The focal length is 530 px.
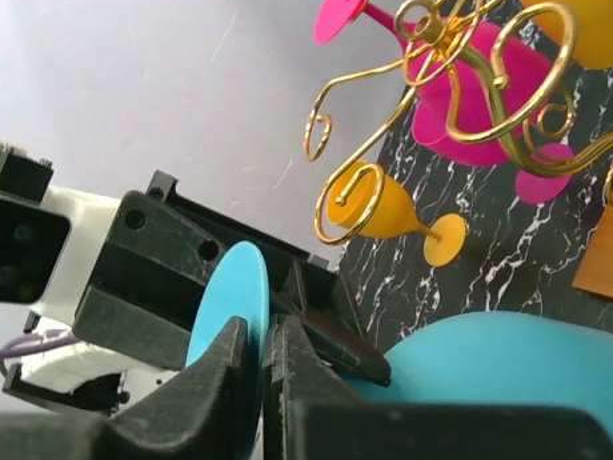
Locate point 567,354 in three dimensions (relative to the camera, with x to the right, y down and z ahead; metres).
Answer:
(0.078, 0.037, 0.157)

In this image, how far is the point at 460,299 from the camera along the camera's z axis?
64.5 cm

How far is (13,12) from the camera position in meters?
0.726

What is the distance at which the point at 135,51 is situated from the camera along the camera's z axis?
79.6 cm

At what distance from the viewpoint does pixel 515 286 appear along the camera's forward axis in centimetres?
58.2

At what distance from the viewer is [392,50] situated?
97.7cm

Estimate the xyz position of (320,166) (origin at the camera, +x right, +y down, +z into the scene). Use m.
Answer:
(0.024, -0.112, 0.942)

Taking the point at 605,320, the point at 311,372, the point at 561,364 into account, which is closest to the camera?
the point at 311,372

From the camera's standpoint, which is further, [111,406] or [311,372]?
[111,406]

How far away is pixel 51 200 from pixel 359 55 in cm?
81.8

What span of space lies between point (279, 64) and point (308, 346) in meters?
0.836

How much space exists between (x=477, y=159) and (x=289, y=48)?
1.521 feet

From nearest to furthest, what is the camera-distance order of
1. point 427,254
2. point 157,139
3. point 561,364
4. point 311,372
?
point 311,372
point 561,364
point 427,254
point 157,139

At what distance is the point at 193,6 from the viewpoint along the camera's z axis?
32.51 inches

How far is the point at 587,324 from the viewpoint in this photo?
49.5 centimetres

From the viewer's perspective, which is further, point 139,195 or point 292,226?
point 292,226

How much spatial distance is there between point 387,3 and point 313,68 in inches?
7.41

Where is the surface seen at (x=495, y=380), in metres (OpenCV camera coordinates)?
(0.056, 0.045, 0.156)

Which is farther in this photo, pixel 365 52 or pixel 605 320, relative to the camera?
pixel 365 52

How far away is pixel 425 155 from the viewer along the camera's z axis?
828 millimetres

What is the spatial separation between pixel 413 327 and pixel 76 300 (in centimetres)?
54.9

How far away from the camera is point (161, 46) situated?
812mm

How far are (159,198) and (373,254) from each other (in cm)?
66.3
